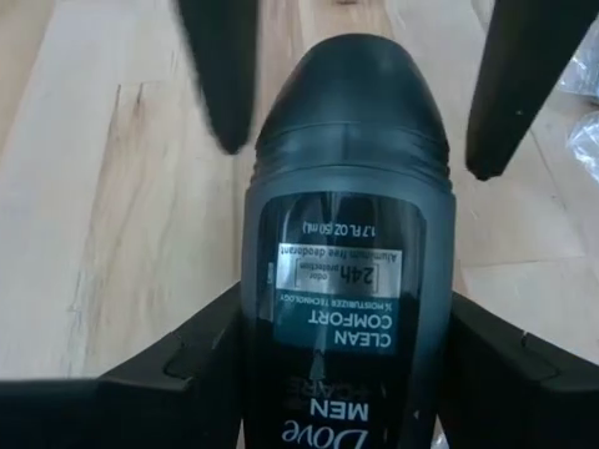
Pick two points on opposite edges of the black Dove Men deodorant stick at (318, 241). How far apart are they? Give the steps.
True span ≈ 4.3 cm
Edges: (243, 239), (453, 246)
Apparent span = sqrt((453 - 243)^2 + (246 - 239)^2) = 210 px
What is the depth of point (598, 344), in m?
0.123
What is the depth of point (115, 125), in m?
0.174
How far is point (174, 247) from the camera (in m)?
0.144
